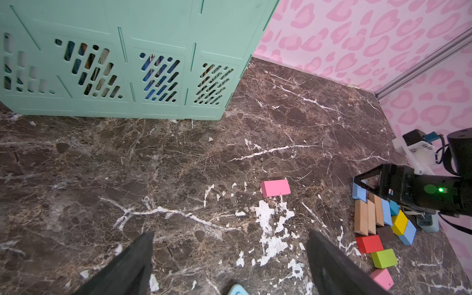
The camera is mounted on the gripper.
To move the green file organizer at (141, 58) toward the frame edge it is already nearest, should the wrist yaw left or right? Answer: right
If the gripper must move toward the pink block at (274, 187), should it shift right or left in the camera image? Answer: right
